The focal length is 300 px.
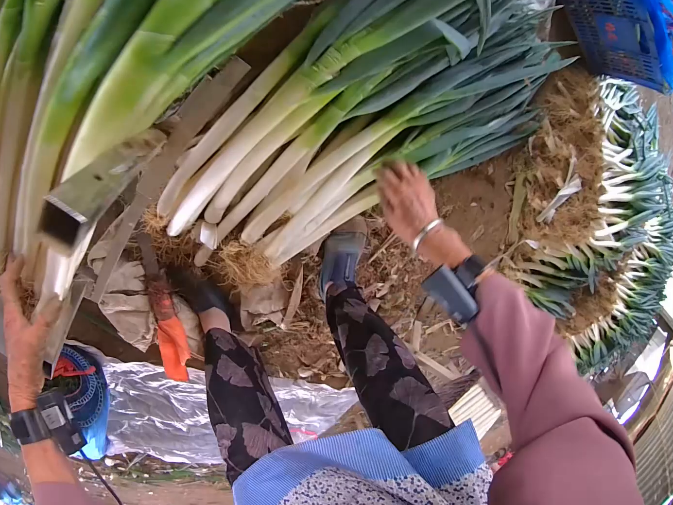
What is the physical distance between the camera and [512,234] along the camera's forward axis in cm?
92.0

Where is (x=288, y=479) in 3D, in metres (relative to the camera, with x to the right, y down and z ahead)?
(-0.055, 0.310, 0.317)

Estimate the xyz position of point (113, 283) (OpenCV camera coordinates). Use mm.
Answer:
(-411, 55, 440)

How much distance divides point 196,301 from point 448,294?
49.9cm

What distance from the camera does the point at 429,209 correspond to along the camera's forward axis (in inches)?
15.51

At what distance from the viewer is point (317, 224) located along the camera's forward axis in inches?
21.94

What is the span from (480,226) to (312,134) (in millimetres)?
654

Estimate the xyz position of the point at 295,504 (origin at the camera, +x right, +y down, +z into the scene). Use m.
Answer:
(-0.044, 0.344, 0.298)

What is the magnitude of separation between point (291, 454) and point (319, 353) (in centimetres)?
59.4

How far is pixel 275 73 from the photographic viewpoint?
13.49 inches

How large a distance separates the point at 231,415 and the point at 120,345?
18.87 inches

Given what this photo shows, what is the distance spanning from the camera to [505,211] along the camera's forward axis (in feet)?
2.86

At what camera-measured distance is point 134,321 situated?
49.9 centimetres

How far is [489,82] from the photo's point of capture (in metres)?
0.48

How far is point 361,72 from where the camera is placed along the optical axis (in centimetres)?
32.4

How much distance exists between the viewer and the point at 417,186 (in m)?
0.40

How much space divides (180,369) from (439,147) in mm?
720
